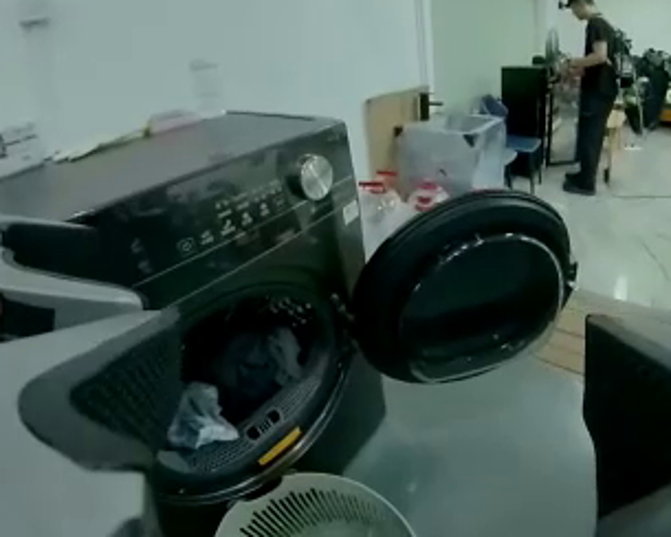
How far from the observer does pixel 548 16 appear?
3.167 metres

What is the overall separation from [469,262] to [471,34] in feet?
9.030

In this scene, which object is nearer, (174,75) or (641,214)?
(174,75)

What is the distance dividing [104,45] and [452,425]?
1490mm

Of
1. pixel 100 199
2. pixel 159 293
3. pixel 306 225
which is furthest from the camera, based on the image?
pixel 306 225

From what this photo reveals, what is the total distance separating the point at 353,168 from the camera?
530 millimetres

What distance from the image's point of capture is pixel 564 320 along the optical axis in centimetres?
122.4

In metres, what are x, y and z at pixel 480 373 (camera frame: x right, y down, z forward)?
(0.289, 0.228, 0.666)

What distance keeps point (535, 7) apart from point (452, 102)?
309.6 centimetres

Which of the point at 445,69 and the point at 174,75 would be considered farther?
the point at 445,69

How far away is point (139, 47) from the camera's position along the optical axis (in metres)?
0.817

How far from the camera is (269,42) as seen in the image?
1088 millimetres

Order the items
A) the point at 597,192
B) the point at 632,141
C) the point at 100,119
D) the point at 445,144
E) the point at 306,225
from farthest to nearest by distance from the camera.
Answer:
the point at 632,141 > the point at 597,192 > the point at 445,144 > the point at 100,119 > the point at 306,225

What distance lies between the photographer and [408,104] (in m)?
1.764

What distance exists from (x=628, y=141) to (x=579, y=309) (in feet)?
11.784

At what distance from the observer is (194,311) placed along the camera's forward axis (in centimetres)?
41.7

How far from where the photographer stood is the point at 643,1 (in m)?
2.405

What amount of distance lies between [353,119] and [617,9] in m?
4.986

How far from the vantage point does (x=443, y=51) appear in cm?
198.9

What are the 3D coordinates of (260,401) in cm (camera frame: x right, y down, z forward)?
(-15.4, 27.7, 70.4)

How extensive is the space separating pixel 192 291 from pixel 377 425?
0.730 meters

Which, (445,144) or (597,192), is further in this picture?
(597,192)

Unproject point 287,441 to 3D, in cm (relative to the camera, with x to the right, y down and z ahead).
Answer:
(-9.9, 35.0, 67.9)
